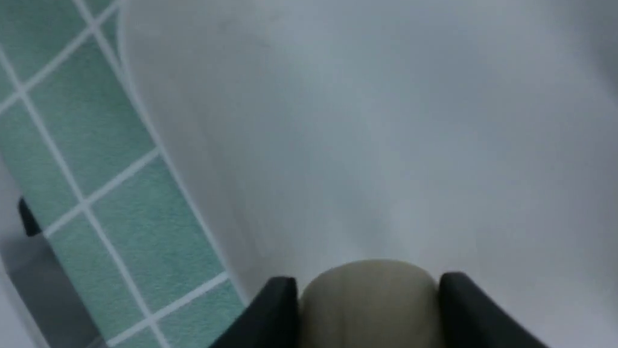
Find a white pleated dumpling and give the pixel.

No white pleated dumpling in this image.

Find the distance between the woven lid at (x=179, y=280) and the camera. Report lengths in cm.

No woven lid visible.

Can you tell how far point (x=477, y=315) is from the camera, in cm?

9.2

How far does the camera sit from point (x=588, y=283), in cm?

14.1

